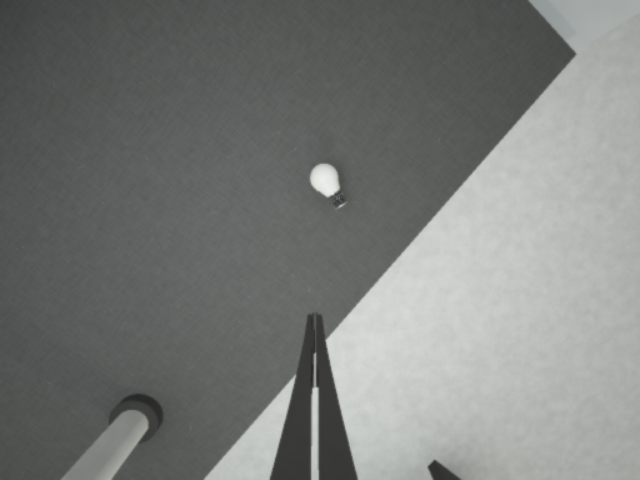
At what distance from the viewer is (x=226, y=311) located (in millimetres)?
464

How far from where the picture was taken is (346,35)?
41.7 cm

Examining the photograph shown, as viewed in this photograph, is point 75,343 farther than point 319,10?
Yes

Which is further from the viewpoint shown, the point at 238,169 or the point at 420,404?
the point at 420,404

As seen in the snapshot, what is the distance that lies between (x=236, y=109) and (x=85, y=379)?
57.3cm

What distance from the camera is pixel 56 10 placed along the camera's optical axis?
15.52 inches

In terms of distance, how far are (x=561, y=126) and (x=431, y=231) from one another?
0.83 meters

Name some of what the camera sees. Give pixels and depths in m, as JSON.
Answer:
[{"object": "bulb", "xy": [328, 183], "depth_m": 0.401}]

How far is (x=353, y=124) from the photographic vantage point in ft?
1.42

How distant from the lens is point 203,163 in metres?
0.43

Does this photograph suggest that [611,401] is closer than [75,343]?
No

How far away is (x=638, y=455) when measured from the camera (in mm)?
1504

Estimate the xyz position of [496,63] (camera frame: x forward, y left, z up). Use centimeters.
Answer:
(43.2, -30.9, 30.9)

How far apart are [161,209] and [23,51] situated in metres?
0.32

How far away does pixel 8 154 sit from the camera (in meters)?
0.42

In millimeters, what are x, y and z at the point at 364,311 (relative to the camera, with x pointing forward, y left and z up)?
(1322, -237, -384)

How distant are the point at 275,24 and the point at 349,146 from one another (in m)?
0.23

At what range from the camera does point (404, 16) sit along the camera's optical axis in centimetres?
41.7
